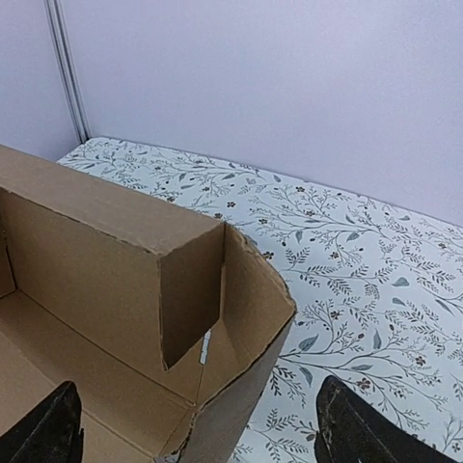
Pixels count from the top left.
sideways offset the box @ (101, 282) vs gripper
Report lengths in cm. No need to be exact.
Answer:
left 7 centimetres
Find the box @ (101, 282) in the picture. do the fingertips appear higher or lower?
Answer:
lower
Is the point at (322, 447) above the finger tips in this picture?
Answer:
no
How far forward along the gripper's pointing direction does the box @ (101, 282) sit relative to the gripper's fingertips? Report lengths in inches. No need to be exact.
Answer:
6 inches
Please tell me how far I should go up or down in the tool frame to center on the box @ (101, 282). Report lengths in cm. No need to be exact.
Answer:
down 6 centimetres
